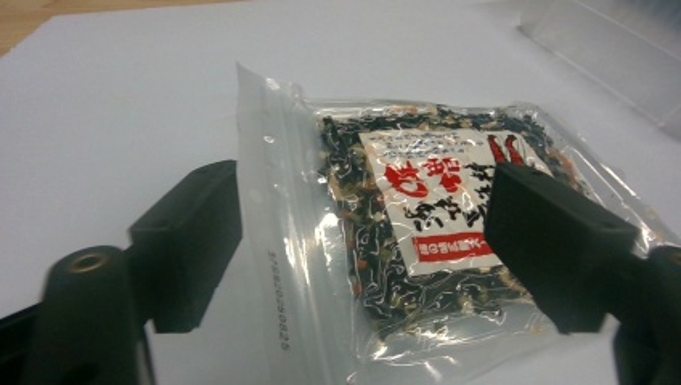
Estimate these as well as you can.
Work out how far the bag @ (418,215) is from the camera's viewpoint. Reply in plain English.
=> Measured from the camera, the bag @ (418,215) is 17.8 cm away.
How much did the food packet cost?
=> The photo doesn't show a price, so I can't tell what it cost.
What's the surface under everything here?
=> It's a plain white sheet or surface, with a bit of wood-coloured surface at the top left corner.
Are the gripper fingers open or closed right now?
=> Open, with a wide gap
